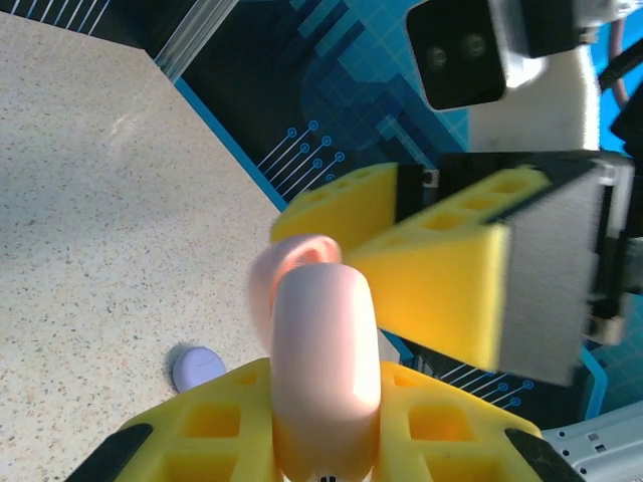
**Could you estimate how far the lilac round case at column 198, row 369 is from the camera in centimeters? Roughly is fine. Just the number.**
33

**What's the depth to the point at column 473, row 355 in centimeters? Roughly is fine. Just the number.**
9

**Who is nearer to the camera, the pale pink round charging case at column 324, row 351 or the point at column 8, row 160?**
pale pink round charging case at column 324, row 351

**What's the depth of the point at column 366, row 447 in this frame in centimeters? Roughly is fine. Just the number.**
6

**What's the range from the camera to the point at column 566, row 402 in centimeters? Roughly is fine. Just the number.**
70

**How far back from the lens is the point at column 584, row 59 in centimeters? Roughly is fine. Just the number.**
13

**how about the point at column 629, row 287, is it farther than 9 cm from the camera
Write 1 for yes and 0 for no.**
1

